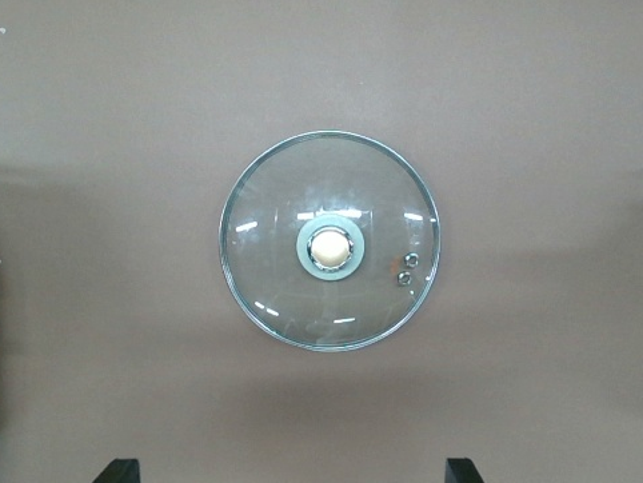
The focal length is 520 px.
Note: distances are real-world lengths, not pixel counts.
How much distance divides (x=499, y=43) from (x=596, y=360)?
364mm

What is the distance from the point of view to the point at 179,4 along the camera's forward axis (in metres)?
0.553

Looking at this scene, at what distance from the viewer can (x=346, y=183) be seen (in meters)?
0.562

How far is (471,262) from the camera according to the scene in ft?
1.857

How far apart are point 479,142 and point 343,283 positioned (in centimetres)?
21.0

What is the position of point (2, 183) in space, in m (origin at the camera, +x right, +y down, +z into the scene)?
(-0.349, -0.063, 0.569)

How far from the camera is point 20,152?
0.567 meters

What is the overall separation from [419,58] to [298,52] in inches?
5.01

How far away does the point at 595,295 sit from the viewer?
56.6 cm

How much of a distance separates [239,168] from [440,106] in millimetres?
224

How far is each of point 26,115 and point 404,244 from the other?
431 mm

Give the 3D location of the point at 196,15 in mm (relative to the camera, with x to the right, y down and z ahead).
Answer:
(-130, -235, 554)

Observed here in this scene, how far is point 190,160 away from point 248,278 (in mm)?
141

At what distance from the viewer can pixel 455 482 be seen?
135mm

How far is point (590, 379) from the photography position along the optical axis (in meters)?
0.572

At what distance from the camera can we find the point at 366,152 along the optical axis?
0.559 meters

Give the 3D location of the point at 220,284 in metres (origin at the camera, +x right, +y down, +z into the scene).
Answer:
(-0.112, 0.049, 0.574)

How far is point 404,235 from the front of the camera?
1.855ft
